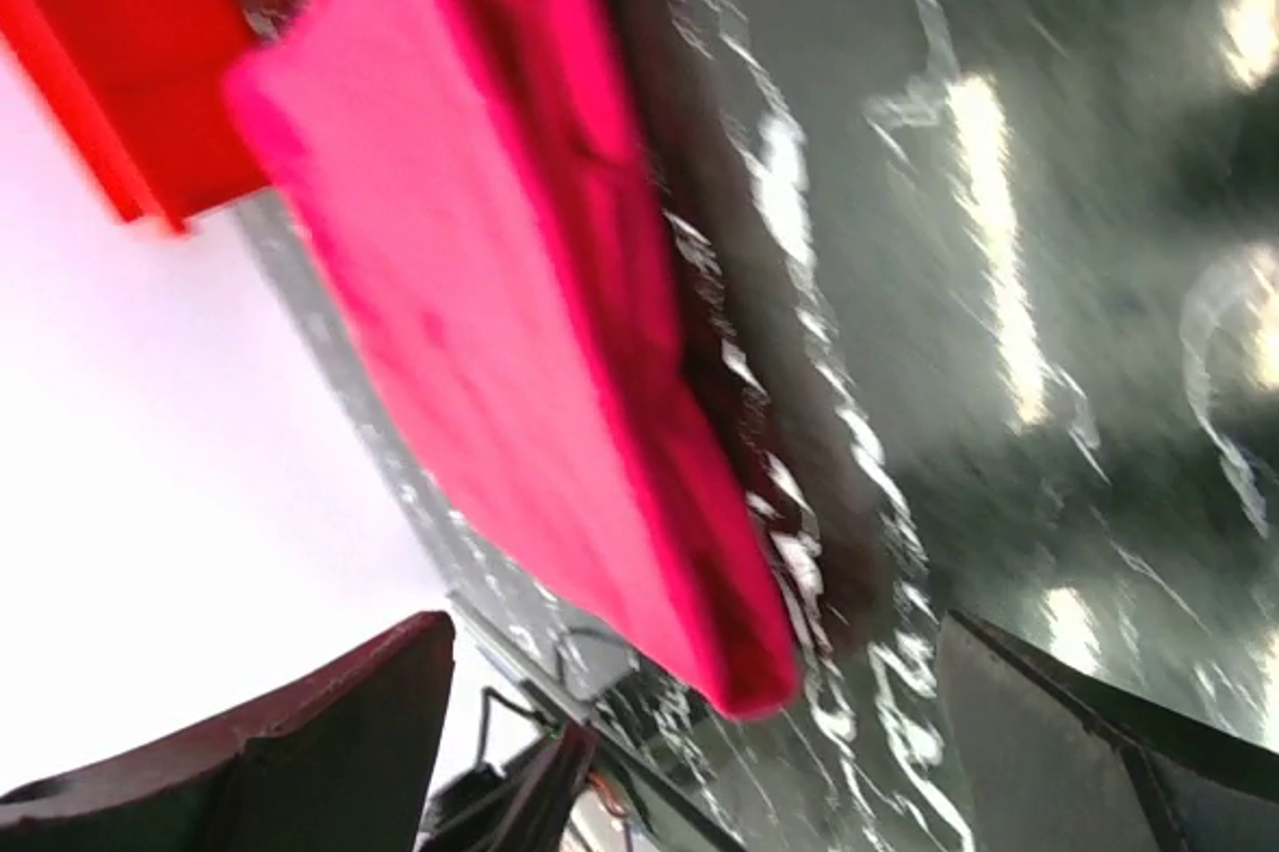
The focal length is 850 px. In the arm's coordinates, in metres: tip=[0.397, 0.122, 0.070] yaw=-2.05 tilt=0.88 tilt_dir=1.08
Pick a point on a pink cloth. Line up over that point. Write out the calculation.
Pink cloth: pixel (445, 135)
Spot straight below the gripper: (926, 457)
Offset right in the picture ≈ -0.144 m
Offset up in the picture ≈ 0.025 m
Picture right, in the arm's axes = (cos(yaw), sin(yaw)) = (cos(-2.05), sin(-2.05)) = (-0.461, -0.887)
Picture up, in the arm's axes = (-sin(yaw), cos(yaw)) = (0.887, -0.461)
Move = offset right × picture right + offset up × picture up = -0.144 × (-0.461, -0.887) + 0.025 × (0.887, -0.461) = (0.089, 0.116) m
Target = tip + move = (0.397, 0.122) + (0.089, 0.116) = (0.486, 0.238) m
Distance to move = √(0.089² + 0.116²) = 0.146 m
Lined up to begin with (within 0.02 m)? 0.146 ≥ 0.02, so no
